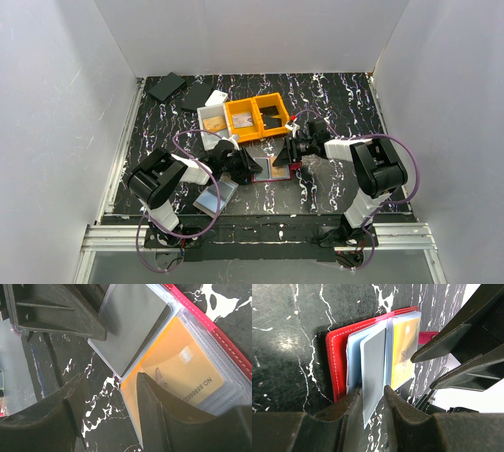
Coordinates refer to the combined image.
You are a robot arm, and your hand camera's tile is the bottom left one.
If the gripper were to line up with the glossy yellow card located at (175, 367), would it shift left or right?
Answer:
right
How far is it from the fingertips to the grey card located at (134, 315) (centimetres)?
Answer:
5.6 centimeters
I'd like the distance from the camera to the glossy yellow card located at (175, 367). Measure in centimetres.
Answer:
14.2 centimeters
